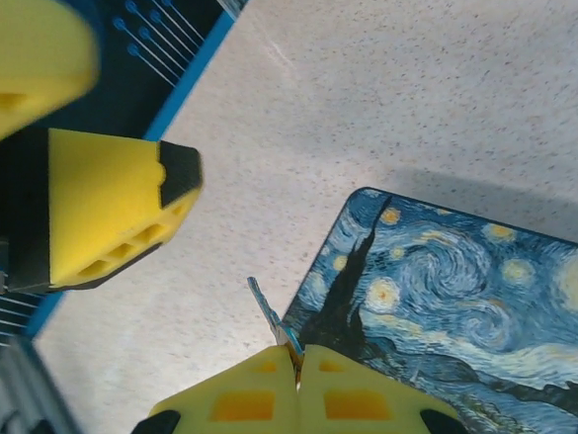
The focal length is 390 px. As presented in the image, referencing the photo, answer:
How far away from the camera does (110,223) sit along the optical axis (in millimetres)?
128

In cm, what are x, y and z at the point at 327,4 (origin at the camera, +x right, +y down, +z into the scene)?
(5.6, -30.9, 56.4)

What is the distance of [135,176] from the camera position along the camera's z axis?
0.427 ft

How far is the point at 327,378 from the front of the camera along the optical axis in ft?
0.24

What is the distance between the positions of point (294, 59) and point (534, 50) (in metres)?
0.30

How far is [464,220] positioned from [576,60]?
0.675ft

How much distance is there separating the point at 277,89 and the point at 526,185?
348 millimetres

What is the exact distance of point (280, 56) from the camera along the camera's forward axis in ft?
1.87

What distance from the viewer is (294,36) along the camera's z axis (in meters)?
0.57

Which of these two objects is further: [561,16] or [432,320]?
[561,16]

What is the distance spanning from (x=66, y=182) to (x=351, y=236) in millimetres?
187

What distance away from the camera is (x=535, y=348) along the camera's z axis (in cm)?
18.6

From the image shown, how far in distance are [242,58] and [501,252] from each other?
53.8cm

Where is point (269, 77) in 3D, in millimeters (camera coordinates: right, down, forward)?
(-29, -201, 562)

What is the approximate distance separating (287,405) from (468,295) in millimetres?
180

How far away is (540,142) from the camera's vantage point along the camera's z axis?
305 millimetres

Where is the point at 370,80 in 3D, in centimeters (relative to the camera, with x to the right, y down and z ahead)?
(9.3, -15.6, 44.4)

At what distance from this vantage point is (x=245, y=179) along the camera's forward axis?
0.49 metres

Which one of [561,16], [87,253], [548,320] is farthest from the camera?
[561,16]

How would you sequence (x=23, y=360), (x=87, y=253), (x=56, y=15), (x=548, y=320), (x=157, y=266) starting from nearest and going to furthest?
(x=56, y=15) → (x=87, y=253) → (x=548, y=320) → (x=157, y=266) → (x=23, y=360)

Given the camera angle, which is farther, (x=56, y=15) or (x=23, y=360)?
(x=23, y=360)

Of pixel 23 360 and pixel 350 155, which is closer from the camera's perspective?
pixel 350 155

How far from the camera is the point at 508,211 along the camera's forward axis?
295mm
